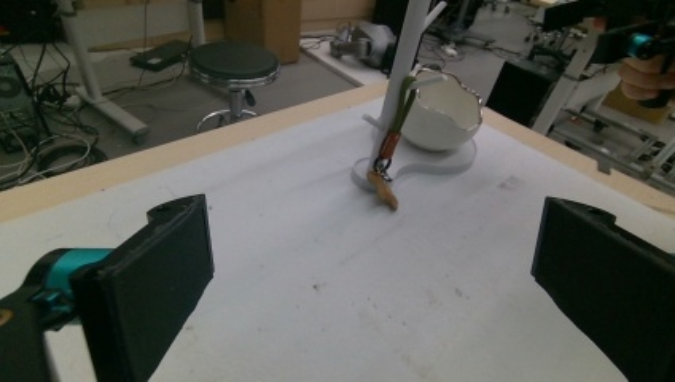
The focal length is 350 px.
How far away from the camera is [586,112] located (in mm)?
2371

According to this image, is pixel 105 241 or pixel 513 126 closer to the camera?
pixel 105 241

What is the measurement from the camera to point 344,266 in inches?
14.13

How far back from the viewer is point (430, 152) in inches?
20.70

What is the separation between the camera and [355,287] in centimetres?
34.2

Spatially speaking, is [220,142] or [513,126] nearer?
[220,142]

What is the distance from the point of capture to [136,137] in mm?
1468

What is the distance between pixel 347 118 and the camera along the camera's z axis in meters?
0.605

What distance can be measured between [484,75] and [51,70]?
2.988 meters

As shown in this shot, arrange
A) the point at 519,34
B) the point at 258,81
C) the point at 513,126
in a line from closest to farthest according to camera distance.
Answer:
the point at 513,126 < the point at 258,81 < the point at 519,34

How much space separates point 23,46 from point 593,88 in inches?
128.24

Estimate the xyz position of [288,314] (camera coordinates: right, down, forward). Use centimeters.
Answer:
(-4.4, 11.1, 31.0)

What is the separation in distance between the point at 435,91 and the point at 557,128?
7.021 ft

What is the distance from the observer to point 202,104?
1.827 meters

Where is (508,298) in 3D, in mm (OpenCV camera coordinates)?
(177, 111, 357)

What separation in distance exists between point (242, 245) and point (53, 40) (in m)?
2.117

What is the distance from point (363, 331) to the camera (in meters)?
0.307

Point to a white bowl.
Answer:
(441, 112)
